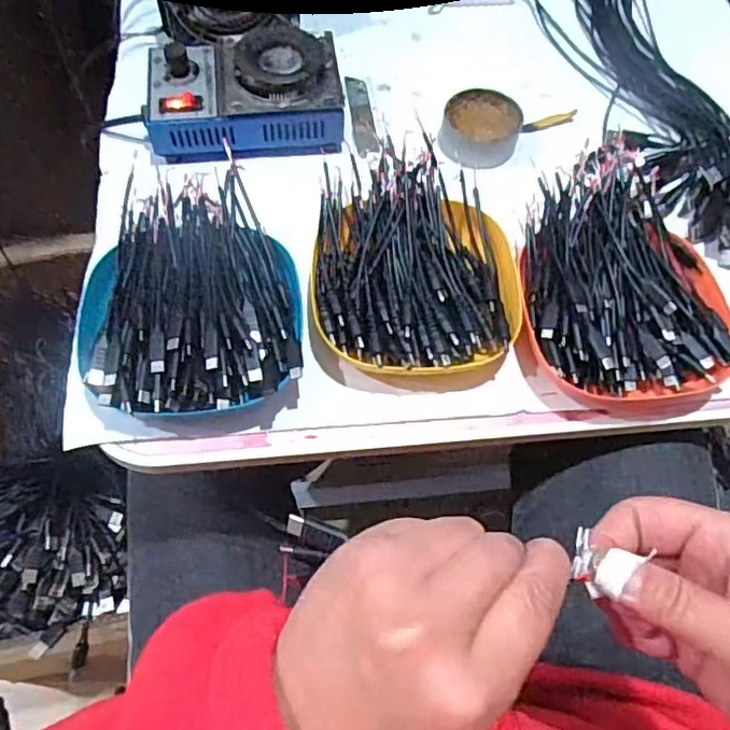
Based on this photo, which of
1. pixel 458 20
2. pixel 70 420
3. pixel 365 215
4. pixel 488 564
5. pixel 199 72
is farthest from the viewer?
pixel 458 20

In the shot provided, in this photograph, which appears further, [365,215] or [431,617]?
[365,215]

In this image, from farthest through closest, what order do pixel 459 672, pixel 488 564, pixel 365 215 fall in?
pixel 365 215, pixel 488 564, pixel 459 672

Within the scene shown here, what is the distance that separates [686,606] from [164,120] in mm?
456

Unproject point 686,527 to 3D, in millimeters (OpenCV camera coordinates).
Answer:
(125, 63, 250)

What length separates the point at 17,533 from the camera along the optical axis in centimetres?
64.7

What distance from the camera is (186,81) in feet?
1.65

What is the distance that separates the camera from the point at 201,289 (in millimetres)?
410

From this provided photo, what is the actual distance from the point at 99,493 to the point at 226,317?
1.254ft

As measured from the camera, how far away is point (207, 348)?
384mm

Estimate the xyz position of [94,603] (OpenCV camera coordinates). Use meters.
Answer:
(-0.271, 0.238, 0.642)

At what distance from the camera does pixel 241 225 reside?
43.8cm

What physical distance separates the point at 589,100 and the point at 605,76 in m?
0.04

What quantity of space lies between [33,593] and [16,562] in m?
0.04

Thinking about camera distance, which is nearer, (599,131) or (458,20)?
(599,131)

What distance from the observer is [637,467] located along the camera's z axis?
17.53 inches

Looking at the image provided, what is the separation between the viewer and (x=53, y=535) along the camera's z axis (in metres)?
0.64

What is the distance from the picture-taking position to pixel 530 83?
0.57 m

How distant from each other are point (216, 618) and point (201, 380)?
159 mm

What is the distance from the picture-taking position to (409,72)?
57.6cm

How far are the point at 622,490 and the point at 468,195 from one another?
23.5 cm

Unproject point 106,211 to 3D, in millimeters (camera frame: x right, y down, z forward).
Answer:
(-199, -118, 493)

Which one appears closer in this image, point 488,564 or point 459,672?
point 459,672
